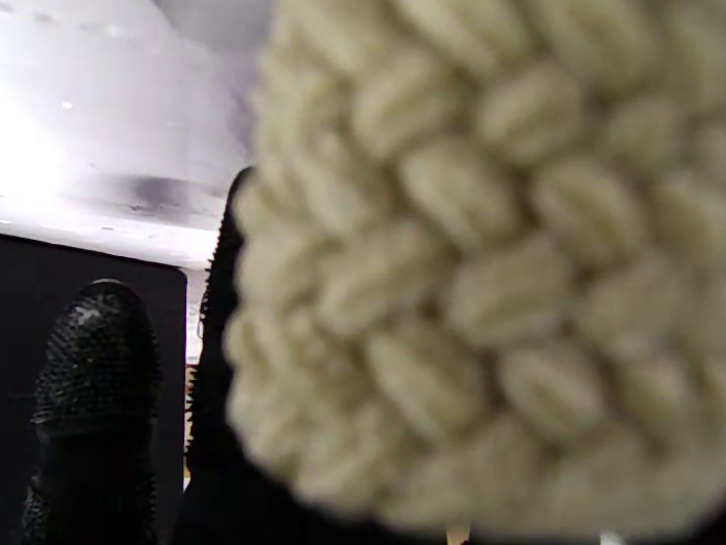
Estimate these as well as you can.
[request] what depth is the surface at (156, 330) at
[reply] 165 millimetres.
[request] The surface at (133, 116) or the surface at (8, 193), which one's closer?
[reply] The surface at (133, 116).
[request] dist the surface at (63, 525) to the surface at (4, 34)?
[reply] 71 millimetres.
